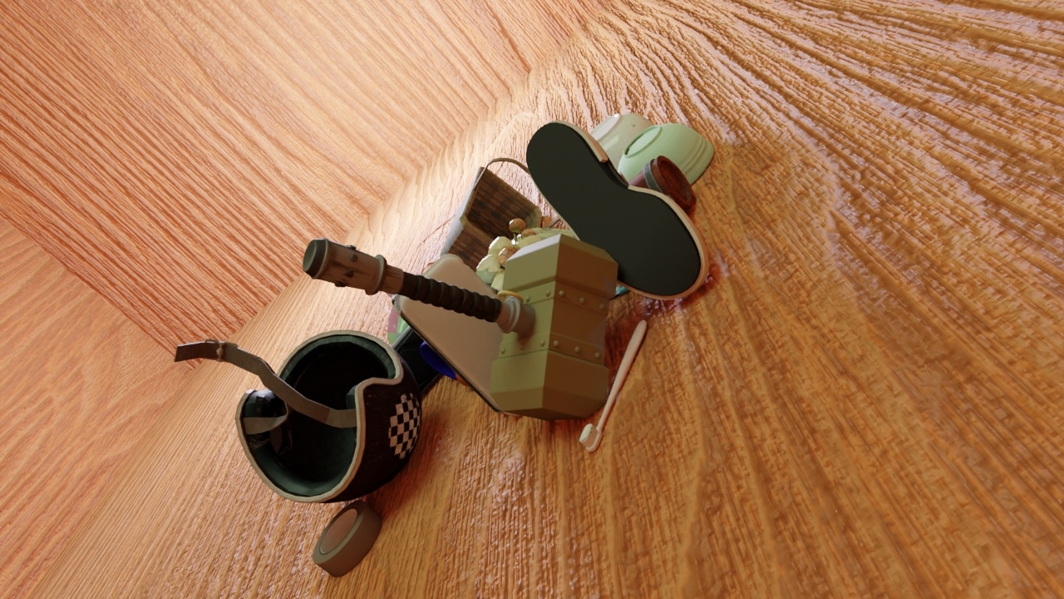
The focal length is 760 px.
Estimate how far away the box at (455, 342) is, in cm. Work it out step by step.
Edge pixels: (393, 302), (501, 410)
Actual span across the view ≈ 18.5 cm
Span in the image = √((501 - 393)² + (410 - 302)²) = 153 px
Depth = focal length × actual span / span in the image = 760 × 18.5 / 153 = 91.9 cm
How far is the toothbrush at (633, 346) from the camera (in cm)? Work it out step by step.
Edge pixels: (642, 320), (586, 450)
Actual span across the view ≈ 15.0 cm
Span in the image = √((642 - 586)² + (450 - 320)²) = 142 px
Depth = focal length × actual span / span in the image = 760 × 15.0 / 142 = 80.3 cm
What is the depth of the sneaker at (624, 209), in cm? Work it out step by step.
Edge pixels: (540, 127), (692, 292)
Actual span across the view ≈ 27.2 cm
Span in the image = √((692 - 540)² + (292 - 127)²) = 224 px
Depth = focal length × actual span / span in the image = 760 × 27.2 / 224 = 92.3 cm
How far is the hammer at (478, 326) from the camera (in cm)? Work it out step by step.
Edge pixels: (303, 267), (617, 267)
Actual span across the view ≈ 32.0 cm
Span in the image = 617 - 303 = 314 px
Depth = focal length × actual span / span in the image = 760 × 32.0 / 314 = 77.5 cm
